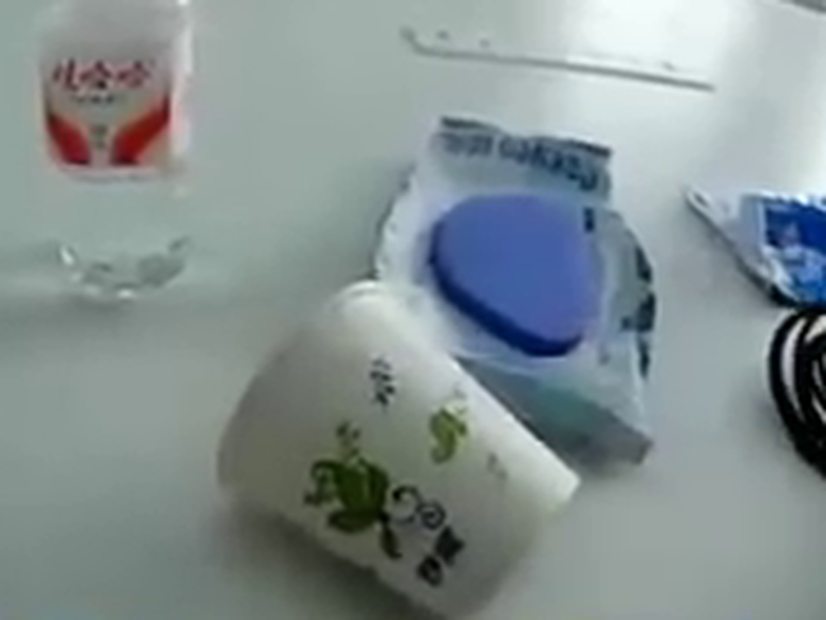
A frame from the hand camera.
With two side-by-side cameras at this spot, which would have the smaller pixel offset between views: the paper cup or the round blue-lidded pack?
the round blue-lidded pack
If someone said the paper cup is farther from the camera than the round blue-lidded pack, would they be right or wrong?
wrong
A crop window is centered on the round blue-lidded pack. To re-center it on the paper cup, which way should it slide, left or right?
left
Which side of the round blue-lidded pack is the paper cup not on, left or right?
right
